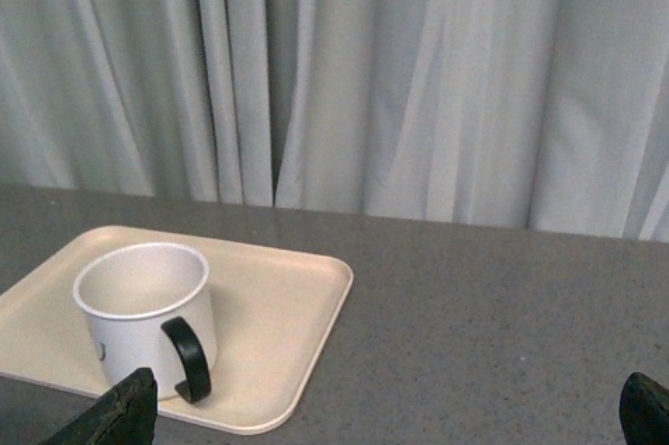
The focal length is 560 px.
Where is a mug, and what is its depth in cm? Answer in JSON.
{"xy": [144, 301], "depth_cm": 45.0}
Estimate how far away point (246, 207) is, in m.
0.696
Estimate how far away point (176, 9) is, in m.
0.563
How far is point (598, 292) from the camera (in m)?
0.532
